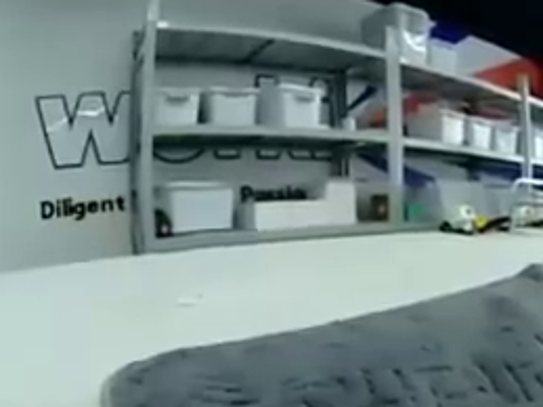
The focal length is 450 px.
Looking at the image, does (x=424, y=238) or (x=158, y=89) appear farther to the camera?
(x=158, y=89)

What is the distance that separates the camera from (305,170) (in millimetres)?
3173

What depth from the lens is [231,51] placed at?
267.1 cm

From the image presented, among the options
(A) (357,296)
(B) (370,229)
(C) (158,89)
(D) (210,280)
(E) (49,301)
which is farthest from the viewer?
(B) (370,229)

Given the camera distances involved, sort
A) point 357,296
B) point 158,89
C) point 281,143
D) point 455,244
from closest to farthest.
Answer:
point 357,296 → point 455,244 → point 158,89 → point 281,143

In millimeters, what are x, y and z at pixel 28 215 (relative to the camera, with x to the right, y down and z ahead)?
(-1457, 1, 2386)

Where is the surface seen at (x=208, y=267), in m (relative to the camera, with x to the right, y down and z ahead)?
(-0.114, 0.112, 0.792)

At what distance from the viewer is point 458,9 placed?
140.25 inches

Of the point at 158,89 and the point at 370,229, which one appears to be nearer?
the point at 158,89

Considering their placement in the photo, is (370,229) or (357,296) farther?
(370,229)

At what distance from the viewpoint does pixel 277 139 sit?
274.5 centimetres

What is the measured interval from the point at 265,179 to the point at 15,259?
5.593 ft

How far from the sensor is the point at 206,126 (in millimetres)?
2250

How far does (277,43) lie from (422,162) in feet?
5.715

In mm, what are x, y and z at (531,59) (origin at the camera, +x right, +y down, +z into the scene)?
(2954, -1865, 4461)

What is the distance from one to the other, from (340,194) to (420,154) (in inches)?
45.26

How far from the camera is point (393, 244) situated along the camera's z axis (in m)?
1.072

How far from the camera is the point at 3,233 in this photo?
7.544ft

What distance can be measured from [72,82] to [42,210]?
2.597 ft

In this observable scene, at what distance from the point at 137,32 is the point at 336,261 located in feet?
7.817

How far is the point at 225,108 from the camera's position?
2431mm

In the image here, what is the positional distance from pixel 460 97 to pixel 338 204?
1736 millimetres

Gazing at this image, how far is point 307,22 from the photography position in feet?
10.597
